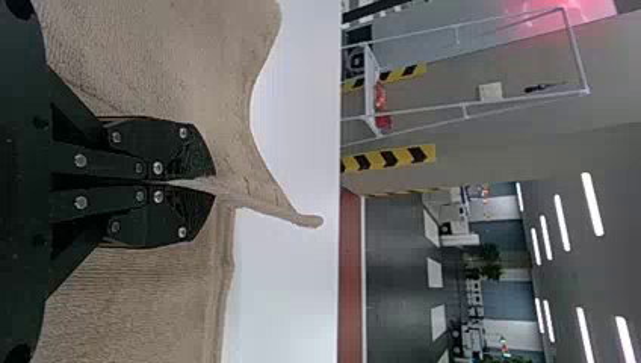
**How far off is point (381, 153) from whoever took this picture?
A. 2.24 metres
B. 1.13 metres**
A

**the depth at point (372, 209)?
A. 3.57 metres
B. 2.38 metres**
A

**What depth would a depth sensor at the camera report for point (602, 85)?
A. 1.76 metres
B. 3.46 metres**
A

